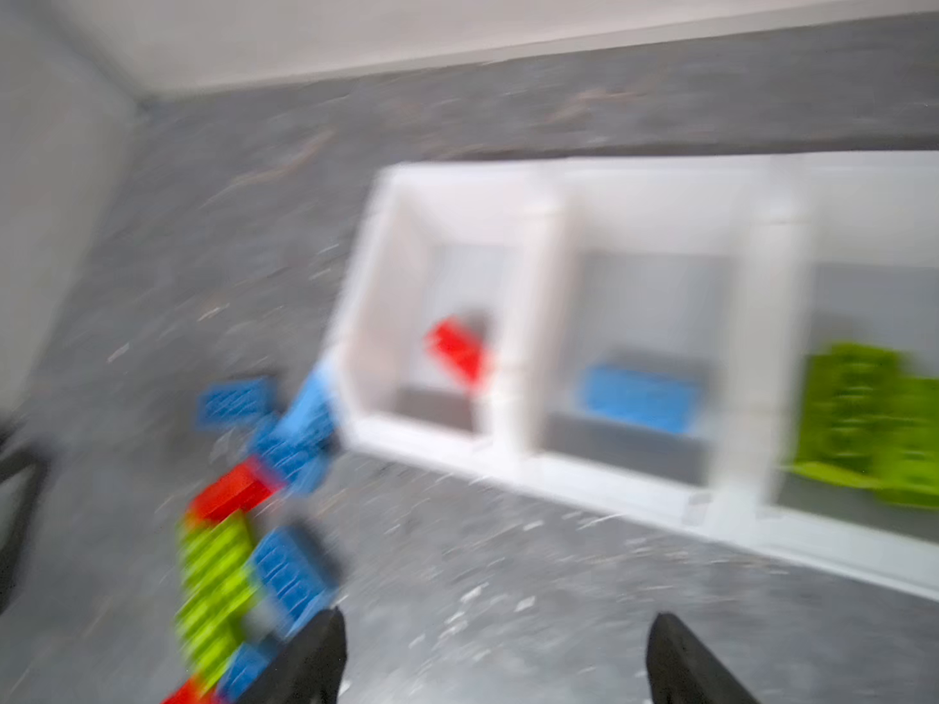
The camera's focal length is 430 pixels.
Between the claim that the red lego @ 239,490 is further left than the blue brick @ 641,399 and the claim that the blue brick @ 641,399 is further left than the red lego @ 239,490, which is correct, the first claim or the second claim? the first claim
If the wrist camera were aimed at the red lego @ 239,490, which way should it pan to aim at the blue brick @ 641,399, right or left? right
